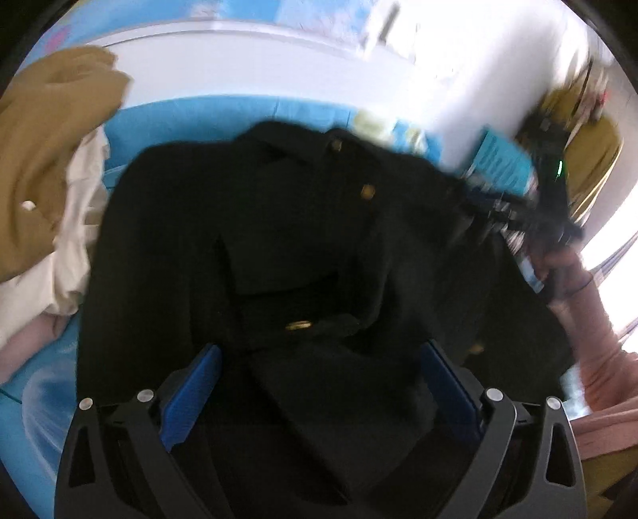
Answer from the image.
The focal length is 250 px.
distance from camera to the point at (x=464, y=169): 75 cm
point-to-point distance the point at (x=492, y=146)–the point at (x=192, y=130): 87 cm
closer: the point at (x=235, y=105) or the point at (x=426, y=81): the point at (x=235, y=105)
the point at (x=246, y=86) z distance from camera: 25 cm
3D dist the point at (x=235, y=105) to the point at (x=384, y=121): 29 cm
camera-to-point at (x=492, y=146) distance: 60 cm
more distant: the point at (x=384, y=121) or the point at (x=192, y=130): the point at (x=384, y=121)
